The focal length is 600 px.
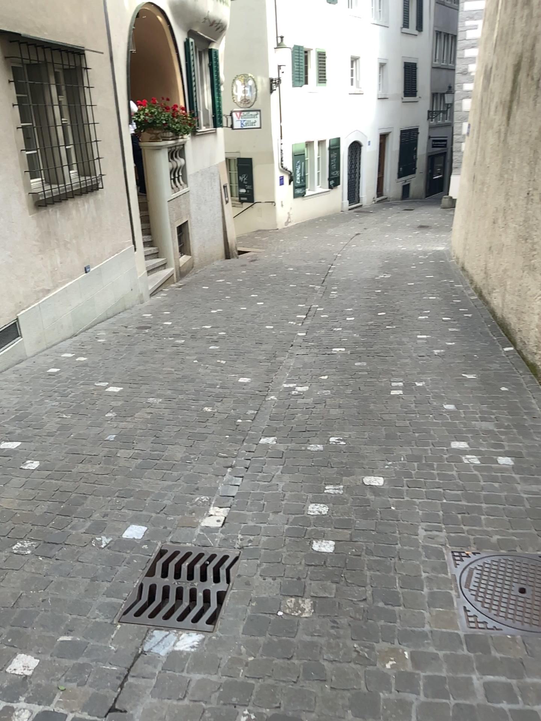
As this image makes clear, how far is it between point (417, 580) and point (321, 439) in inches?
55.5

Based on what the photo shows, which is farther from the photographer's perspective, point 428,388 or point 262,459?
point 428,388

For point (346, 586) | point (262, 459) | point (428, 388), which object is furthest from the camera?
point (428, 388)

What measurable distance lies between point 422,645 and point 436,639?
0.06 m

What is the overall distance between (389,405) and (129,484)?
1.91 meters

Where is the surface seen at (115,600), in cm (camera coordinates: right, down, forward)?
(-59, 95, 231)

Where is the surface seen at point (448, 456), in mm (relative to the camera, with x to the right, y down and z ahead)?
(1016, 590, 3406)

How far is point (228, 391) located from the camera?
4.56 metres

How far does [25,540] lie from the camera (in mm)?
2676

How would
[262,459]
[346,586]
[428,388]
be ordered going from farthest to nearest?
1. [428,388]
2. [262,459]
3. [346,586]

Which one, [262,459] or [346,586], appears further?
[262,459]

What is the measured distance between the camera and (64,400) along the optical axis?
439cm

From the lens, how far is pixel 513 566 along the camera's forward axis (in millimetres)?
2438

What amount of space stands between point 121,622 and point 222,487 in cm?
106

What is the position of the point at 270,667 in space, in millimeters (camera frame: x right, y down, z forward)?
(4, 1035, 1967)

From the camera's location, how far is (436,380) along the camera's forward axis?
15.2ft

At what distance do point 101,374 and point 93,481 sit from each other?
6.12 ft

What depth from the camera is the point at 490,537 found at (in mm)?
2625

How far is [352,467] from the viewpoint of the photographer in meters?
3.32

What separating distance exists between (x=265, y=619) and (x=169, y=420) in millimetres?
2040

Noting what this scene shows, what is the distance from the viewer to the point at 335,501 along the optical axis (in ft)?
9.75

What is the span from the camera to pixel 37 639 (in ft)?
6.86
